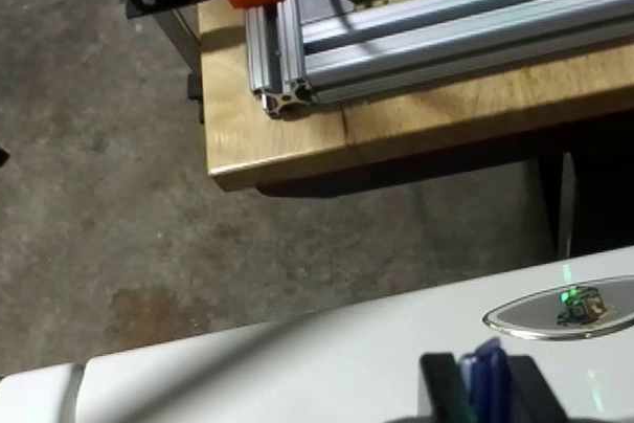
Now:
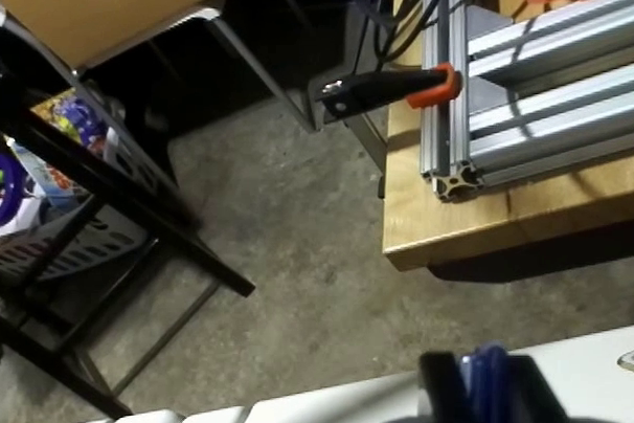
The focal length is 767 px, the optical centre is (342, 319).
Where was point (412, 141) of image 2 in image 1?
[231, 42]
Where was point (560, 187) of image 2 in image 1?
[398, 110]
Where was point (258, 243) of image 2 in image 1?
[7, 103]
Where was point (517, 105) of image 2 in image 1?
[353, 17]
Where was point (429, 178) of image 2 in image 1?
[259, 94]
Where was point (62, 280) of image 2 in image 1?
out of view
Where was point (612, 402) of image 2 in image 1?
hidden
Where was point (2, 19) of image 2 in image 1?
out of view
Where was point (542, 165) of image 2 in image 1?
[379, 85]
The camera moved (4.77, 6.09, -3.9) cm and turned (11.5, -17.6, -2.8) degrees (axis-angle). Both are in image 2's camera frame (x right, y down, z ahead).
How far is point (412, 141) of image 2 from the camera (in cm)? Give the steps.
Same point in image 1: (231, 42)
Lens distortion: small
Without the rotation = (231, 42) rotated by (-11.5, 17.6, 2.8) degrees = (478, 207)
Shift in x = 478 − 412 = 66 px
Pixels from centre = 478 − 342 = 136 px
Depth = (focal length × move right − pixels from centre × move ahead) ÷ shift = (767 × 4.77 − 136 × (-3.9)) ÷ 66 = (3658.59 − (-530.4)) ÷ 66 = 4188.99 ÷ 66 = 63.5 cm
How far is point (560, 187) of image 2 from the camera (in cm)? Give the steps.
Same point in image 1: (398, 110)
Lens distortion: small
Without the rotation = (398, 110) rotated by (-11.5, 17.6, 2.8) degrees = (650, 270)
Shift in x = 650 − 560 = 90 px
Pixels from centre = 650 − 342 = 308 px
Depth = (focal length × move right − pixels from centre × move ahead) ÷ shift = (767 × 4.77 − 308 × (-3.9)) ÷ 90 = (3658.59 − (-1201.2)) ÷ 90 = 4859.79 ÷ 90 = 54.0 cm
